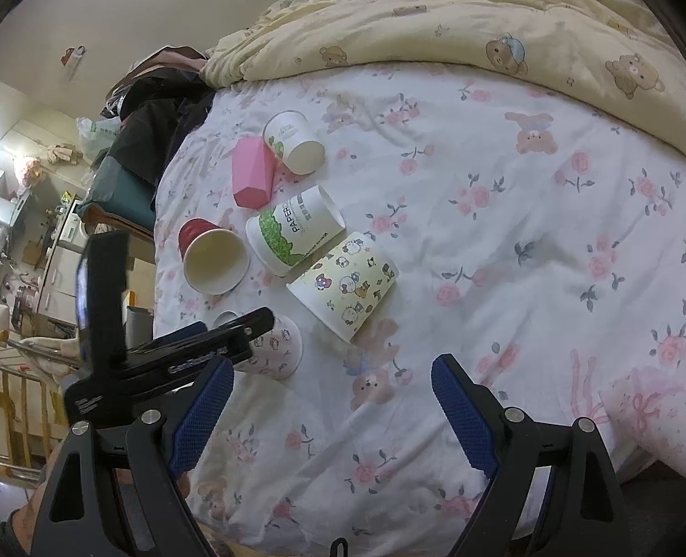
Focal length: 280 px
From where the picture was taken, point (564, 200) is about 17.1 cm away.
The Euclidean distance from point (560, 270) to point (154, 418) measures 24.8 cm.
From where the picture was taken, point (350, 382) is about 23.1 cm away.
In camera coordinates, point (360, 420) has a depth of 21.1 cm.
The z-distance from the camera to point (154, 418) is 6.3 cm.
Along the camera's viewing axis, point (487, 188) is 21.6 cm out.
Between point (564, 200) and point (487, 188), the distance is 7.2 cm.
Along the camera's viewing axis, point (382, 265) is 21.2 cm out.
